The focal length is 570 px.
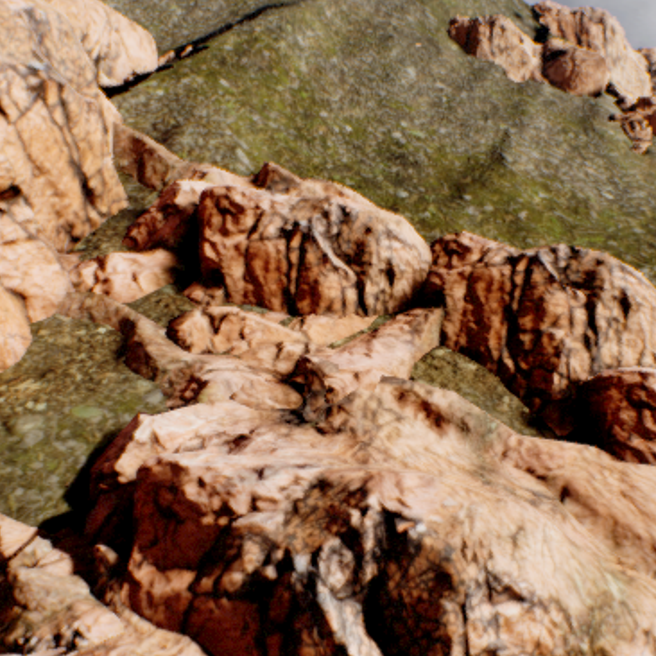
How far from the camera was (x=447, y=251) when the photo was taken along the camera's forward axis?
44.3m

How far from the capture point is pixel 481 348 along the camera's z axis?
124 ft

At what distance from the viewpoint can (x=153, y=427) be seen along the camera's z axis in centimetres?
2704

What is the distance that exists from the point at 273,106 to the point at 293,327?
3755 centimetres

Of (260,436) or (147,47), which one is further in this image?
(147,47)

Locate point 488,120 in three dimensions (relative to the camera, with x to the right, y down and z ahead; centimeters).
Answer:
(2046, -2592, 7387)

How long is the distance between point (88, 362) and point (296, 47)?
56426mm

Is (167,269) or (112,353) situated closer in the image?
(112,353)

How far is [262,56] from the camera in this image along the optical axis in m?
72.0

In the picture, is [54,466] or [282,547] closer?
[282,547]

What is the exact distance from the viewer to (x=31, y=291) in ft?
124

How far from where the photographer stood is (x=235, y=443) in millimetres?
27479

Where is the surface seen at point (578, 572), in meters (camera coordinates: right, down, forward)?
(9.13, 8.93, 19.80)

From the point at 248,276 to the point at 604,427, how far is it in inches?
989

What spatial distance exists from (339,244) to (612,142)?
1993 inches

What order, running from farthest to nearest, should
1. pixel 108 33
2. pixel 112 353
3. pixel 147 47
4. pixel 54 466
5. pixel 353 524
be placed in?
pixel 147 47, pixel 108 33, pixel 112 353, pixel 54 466, pixel 353 524

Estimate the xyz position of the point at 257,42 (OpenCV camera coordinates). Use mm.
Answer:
(-8363, -34375, 73167)

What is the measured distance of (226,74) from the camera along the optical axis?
67535mm

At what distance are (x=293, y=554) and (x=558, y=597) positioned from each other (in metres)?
9.05

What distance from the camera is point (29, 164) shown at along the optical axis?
3904 centimetres

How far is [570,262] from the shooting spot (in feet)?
131

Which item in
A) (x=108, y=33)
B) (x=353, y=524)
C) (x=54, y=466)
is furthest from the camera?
(x=108, y=33)

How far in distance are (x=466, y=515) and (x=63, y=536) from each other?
1662cm
